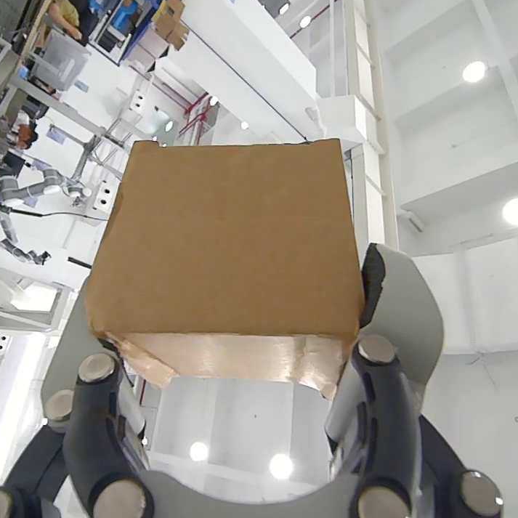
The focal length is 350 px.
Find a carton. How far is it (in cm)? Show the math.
Position in the image: (223, 243)
Edge pixels: (98, 252), (360, 270)
Apparent span = √((360 − 98)² + (270 − 252)²) = 263 px
Actual span ≈ 8.0 cm
Distance from the camera = focal length × actual span / apparent span = 350 × 8.0 / 263 = 10.6 cm
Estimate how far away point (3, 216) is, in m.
3.663
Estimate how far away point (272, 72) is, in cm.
438.1
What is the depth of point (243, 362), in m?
0.112
